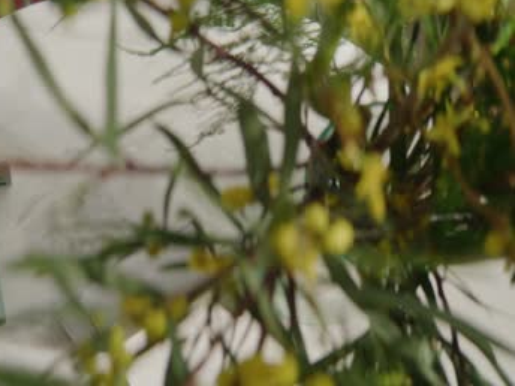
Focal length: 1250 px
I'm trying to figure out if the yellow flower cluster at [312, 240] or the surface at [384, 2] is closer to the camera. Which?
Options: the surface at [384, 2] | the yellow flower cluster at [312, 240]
the yellow flower cluster at [312, 240]
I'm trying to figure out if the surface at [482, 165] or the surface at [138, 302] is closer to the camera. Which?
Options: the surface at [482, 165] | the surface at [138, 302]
the surface at [138, 302]
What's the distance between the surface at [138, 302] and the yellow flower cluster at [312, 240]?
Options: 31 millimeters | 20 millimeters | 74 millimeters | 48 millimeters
74 millimeters
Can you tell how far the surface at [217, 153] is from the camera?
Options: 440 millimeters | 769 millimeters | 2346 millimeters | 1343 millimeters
769 millimeters
